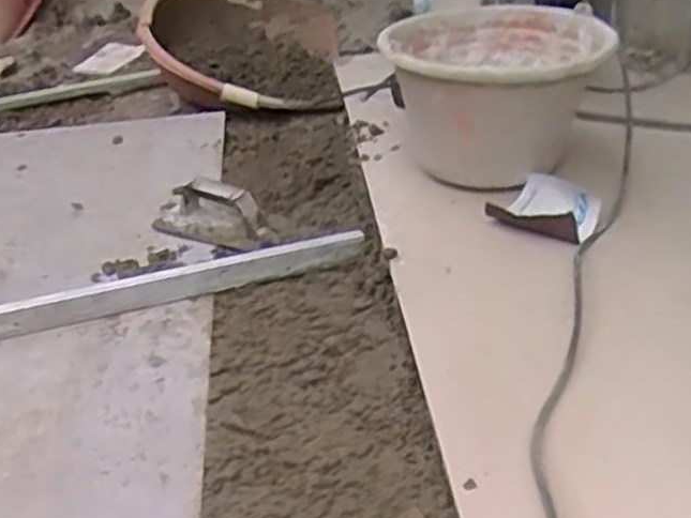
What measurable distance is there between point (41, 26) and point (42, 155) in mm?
735

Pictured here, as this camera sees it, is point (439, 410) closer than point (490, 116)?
Yes

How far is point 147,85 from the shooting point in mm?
1657

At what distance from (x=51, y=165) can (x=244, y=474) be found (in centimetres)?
75.4

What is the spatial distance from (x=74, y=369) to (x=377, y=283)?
0.346 m

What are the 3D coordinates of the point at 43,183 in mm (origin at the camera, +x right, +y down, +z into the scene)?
(-460, -115, 1229)

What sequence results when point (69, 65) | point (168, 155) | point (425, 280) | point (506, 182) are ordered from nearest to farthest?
point (425, 280) → point (506, 182) → point (168, 155) → point (69, 65)

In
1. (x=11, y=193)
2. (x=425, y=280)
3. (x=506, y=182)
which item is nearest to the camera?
(x=425, y=280)

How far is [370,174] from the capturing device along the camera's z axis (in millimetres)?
1015

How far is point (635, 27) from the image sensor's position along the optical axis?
1.322 meters

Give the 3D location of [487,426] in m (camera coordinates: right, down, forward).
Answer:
(0.106, 0.125, 0.635)

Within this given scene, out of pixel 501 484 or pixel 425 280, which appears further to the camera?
pixel 425 280

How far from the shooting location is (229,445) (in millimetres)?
764

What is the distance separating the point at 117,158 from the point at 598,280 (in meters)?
0.819

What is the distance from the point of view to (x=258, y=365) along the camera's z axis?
863mm

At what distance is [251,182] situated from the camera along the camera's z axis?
4.200 feet

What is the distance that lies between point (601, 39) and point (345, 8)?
4.276ft

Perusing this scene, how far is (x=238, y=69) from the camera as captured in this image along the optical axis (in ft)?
5.399

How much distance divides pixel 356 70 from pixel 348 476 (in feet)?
2.571

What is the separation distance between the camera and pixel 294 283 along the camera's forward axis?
98.0 centimetres

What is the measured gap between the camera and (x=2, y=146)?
1342 millimetres

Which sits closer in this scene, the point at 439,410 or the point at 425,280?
the point at 439,410

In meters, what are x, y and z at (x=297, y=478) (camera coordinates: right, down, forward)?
(-0.043, 0.194, 0.734)
